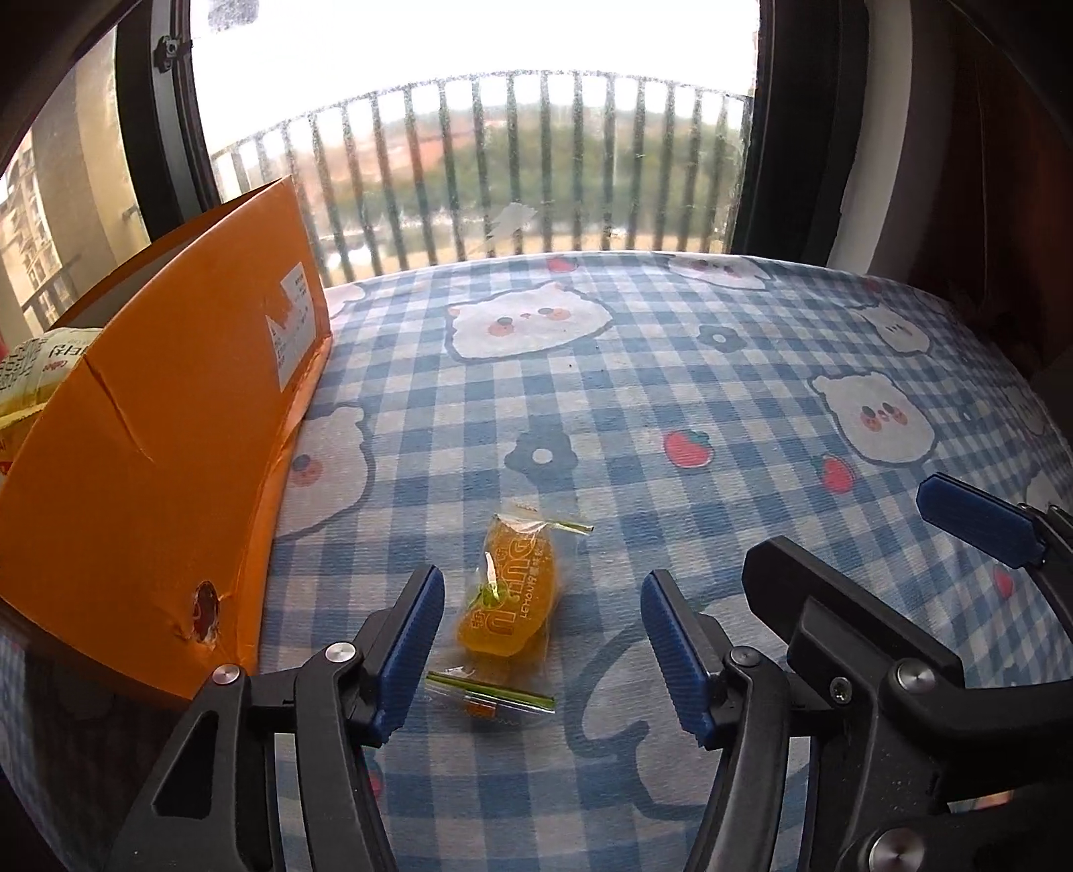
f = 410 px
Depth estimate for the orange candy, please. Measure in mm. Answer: 115
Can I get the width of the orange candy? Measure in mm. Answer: 22
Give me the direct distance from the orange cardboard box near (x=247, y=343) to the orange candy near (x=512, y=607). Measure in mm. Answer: 143
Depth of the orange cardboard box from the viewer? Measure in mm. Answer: 129
